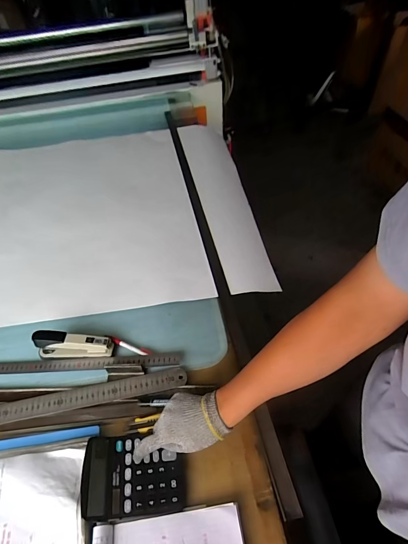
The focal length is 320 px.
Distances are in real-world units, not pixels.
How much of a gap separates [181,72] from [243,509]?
1673 millimetres

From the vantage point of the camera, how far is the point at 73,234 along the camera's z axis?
0.883m

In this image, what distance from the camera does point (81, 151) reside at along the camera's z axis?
3.924 feet

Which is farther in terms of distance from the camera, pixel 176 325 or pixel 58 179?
pixel 58 179

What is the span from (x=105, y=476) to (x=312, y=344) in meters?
0.352

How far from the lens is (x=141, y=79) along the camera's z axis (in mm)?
1585

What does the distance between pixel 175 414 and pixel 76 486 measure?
7.20 inches

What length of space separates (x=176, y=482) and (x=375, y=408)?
0.305 meters

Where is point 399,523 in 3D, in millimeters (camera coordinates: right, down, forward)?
(229, 296, 328)

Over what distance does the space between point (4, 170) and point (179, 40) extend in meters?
0.893

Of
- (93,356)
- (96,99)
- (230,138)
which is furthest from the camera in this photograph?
(230,138)

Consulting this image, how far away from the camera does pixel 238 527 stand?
37.9 cm

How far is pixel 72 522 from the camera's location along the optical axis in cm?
38.3

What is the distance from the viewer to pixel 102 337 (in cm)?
60.5

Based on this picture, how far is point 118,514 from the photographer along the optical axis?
391 millimetres

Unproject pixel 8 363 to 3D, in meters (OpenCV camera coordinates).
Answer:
(-0.398, 0.192, 0.623)

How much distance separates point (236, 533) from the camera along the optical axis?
374 mm

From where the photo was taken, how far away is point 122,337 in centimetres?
63.7

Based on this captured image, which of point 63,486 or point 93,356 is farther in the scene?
point 93,356

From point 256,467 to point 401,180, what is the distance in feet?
7.842

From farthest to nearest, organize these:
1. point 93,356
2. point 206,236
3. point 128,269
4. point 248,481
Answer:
point 206,236
point 128,269
point 93,356
point 248,481

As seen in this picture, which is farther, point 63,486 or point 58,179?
point 58,179

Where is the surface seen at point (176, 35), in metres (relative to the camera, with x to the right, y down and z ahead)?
(-0.118, -0.947, 1.530)
